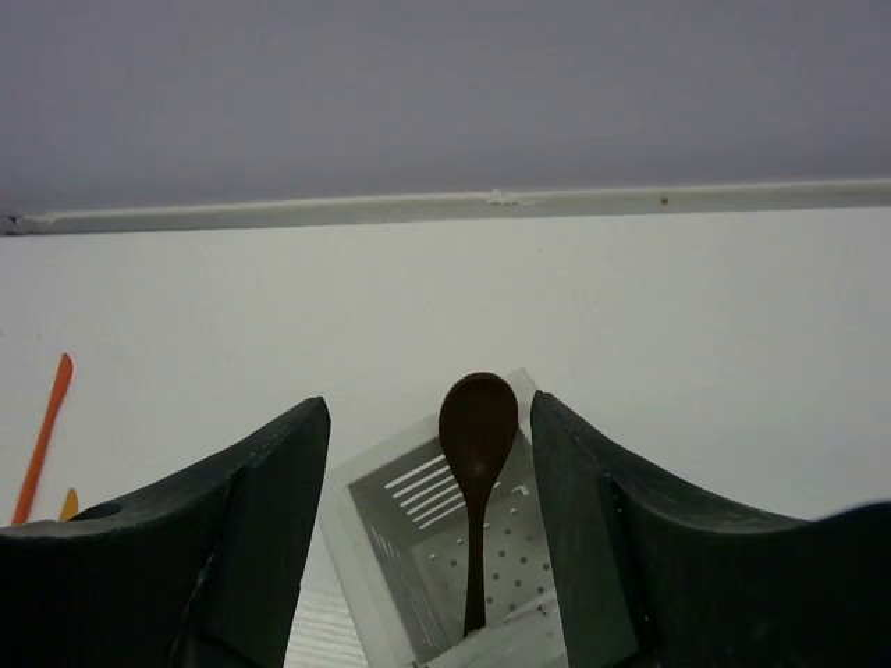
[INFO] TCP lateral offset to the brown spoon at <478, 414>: Right: 1.7 cm.
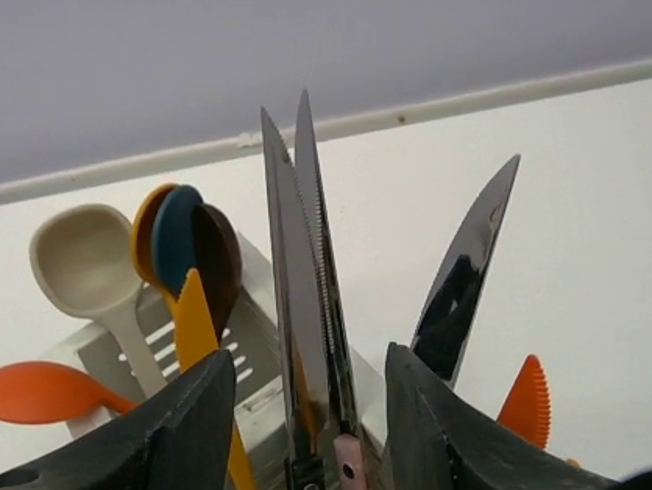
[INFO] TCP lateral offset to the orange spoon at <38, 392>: Left: 10.3 cm.
